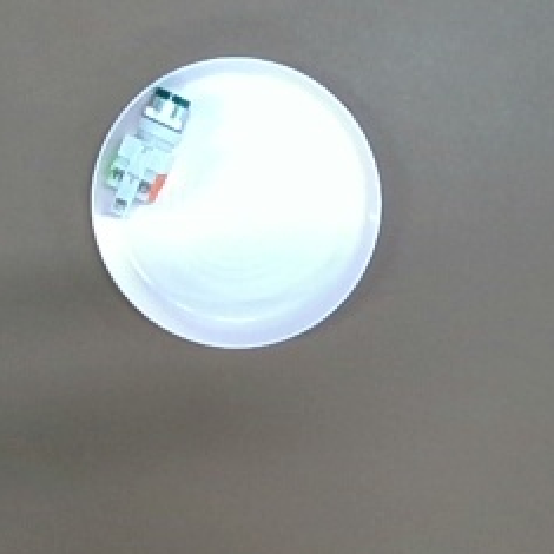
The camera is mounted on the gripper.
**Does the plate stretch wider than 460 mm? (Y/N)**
N

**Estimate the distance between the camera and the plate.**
Approximately 596 mm

